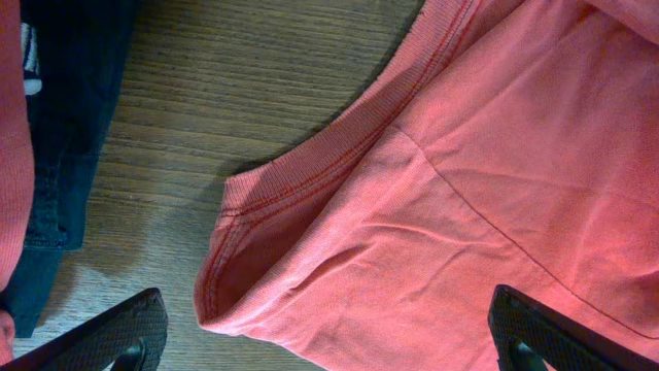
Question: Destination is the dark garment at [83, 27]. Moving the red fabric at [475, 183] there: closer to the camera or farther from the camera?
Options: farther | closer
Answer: closer

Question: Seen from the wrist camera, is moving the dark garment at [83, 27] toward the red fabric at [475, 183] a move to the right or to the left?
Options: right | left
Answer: right

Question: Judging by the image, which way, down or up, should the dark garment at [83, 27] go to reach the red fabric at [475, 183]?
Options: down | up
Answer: down

